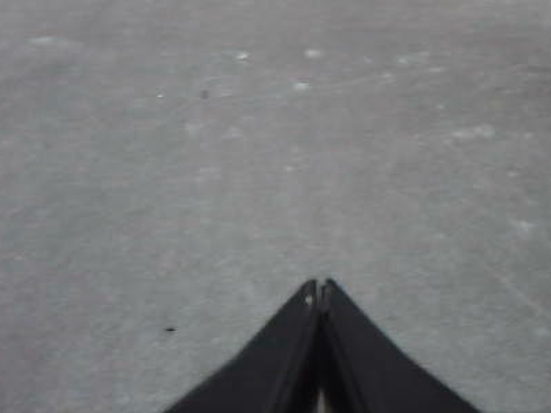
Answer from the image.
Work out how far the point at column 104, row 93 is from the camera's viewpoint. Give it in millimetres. Maybe 481 millimetres.
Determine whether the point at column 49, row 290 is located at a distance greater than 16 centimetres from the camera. yes
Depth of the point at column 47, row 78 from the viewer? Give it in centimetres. Close to 50.8 centimetres.
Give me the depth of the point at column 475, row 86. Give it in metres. I'd estimate 0.481 metres.
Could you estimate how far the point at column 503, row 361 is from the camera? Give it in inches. 10.3 inches or so.
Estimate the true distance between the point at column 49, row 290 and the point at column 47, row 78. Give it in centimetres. roughly 25.8 centimetres
